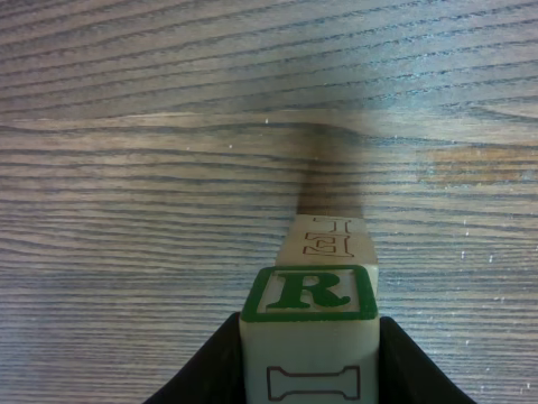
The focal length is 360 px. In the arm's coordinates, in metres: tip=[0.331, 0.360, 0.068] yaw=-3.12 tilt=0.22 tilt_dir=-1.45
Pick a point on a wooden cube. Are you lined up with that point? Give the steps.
Wooden cube: pixel (328, 240)
Going straight down, the gripper lands at: (321, 334)
Offset right in the image ≈ 0.001 m
Offset up in the image ≈ 0.014 m
Image right, in the arm's axes = (cos(yaw), sin(yaw)) = (cos(-3.12), sin(-3.12)) = (-1.000, -0.022)
Image up, in the arm's axes = (-sin(yaw), cos(yaw)) = (0.022, -1.000)
Move = offset right × image right + offset up × image up = 0.001 × (-1.000, -0.022) + 0.014 × (0.022, -1.000) = (-0.001, -0.014) m
New position = tip + move = (0.331, 0.360) + (-0.001, -0.014) = (0.330, 0.346) m
Distance to move = √((-0.001)² + (-0.014)²) = 0.014 m
Lined up (within 0.02 m)? 0.014 < 0.02, so yes
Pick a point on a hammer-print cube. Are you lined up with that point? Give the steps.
Hammer-print cube: pixel (308, 315)
Going straight down, the gripper lands at: (321, 334)
Offset right in the image ≈ -0.003 m
Offset up in the image ≈ 0.012 m
Image right, in the arm's axes = (cos(yaw), sin(yaw)) = (cos(-3.12), sin(-3.12)) = (-1.000, -0.022)
Image up, in the arm's axes = (-sin(yaw), cos(yaw)) = (0.022, -1.000)
Move = offset right × image right + offset up × image up = -0.003 × (-1.000, -0.022) + 0.012 × (0.022, -1.000) = (0.003, -0.012) m
New position = tip + move = (0.331, 0.360) + (0.003, -0.012) = (0.334, 0.348) m
Distance to move = √(0.003² + (-0.012)²) = 0.012 m
Lined up (within 0.02 m)? 0.012 < 0.02, so yes
